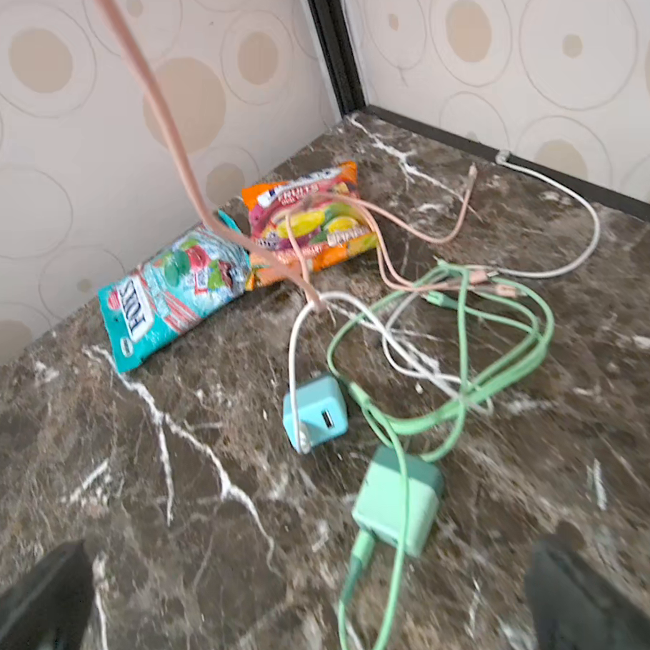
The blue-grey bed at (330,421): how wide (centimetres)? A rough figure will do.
Not in frame.
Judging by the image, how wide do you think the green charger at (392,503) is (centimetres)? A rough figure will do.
4
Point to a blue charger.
(316,412)
